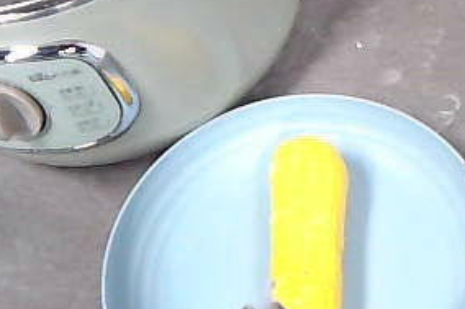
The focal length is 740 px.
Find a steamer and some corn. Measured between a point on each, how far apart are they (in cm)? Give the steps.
Steamer: pixel (218, 7), depth: about 37.9 cm
Corn: pixel (308, 219), depth: about 36.2 cm
Offset across the image: about 11.8 cm
Depth offset = 37.9 - 36.2 = 1.7 cm
Distance = sqrt(offset across the image^2 + depth offset^2) = sqrt(11.8^2 + 1.7^2) = 11.9 cm
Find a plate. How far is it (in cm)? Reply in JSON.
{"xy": [431, 232], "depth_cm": 38.0}
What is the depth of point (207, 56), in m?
0.393
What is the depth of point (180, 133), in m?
0.422
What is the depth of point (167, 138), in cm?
42.0
